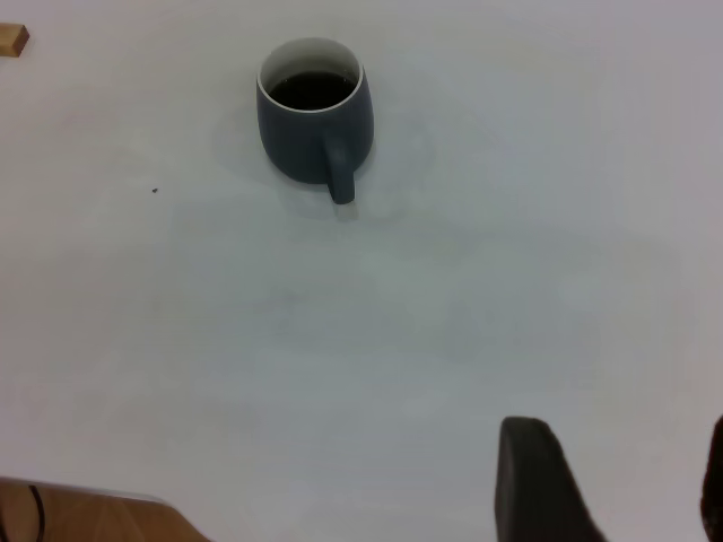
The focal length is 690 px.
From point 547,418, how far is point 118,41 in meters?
0.512

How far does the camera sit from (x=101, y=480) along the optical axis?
463 mm

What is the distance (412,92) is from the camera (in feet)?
2.053

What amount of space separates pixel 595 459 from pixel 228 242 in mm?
315

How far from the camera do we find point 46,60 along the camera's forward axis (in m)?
0.643

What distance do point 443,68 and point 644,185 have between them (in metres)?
0.207

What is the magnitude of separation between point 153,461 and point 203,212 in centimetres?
20.2

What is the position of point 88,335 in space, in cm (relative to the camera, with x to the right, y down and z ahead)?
(-19.8, 4.4, 51.3)

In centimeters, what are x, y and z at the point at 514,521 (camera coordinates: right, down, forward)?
(2.0, 3.1, 8.8)

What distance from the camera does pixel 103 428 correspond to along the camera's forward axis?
0.480 metres

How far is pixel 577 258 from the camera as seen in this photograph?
1.782 feet

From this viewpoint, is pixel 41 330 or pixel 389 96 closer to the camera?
pixel 41 330

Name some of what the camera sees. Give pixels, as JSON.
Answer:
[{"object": "cup", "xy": [314, 110]}]

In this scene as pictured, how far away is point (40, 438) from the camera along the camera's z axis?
477 millimetres

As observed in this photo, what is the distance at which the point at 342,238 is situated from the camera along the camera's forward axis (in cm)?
55.2

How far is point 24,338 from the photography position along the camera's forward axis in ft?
1.686

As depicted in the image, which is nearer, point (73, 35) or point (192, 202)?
point (192, 202)

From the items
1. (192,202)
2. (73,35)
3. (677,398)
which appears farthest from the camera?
(73,35)
